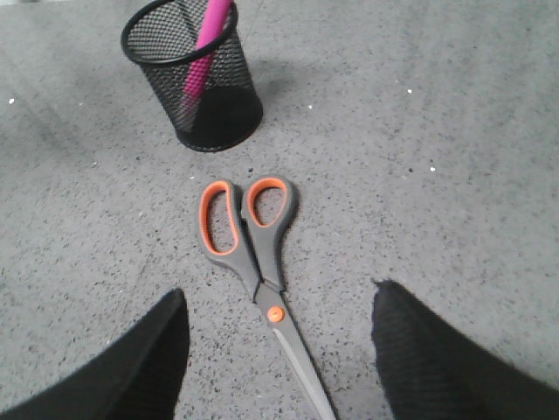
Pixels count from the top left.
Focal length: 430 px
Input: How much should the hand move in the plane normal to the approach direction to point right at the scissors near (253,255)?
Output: 0.018 m left and 0.069 m down.
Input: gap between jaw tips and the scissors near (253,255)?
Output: Approximately 0.180 m.
